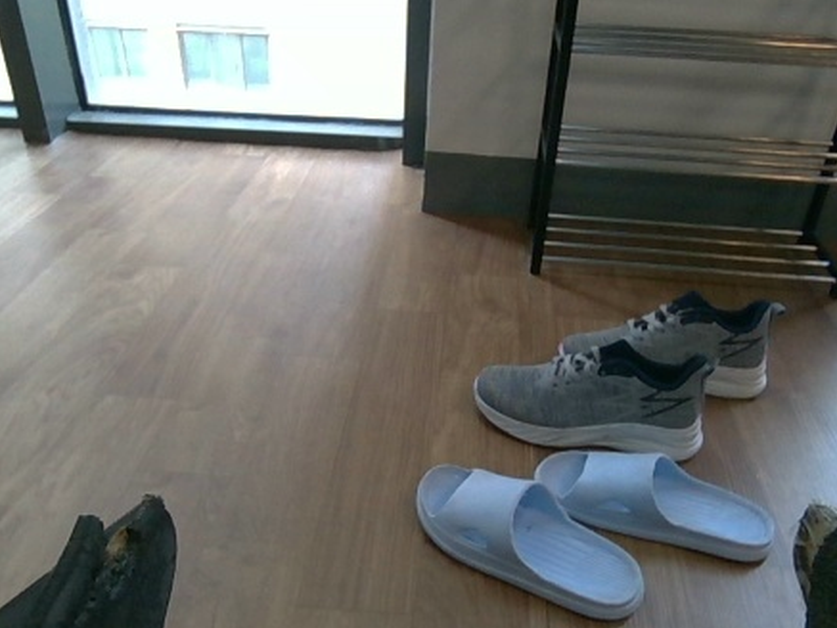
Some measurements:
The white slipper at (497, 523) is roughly 3.5 in across.
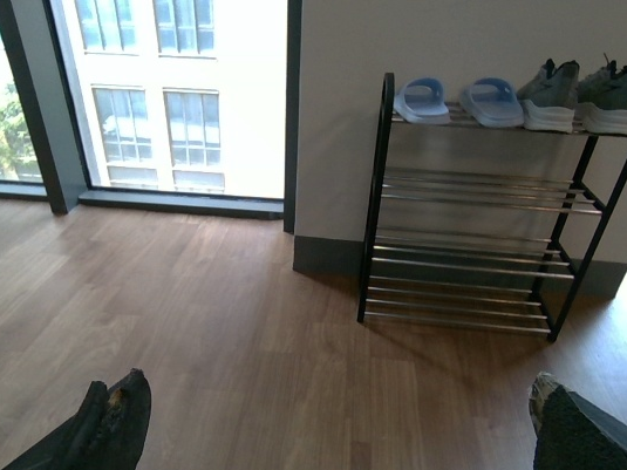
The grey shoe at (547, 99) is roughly 4.2 in across.
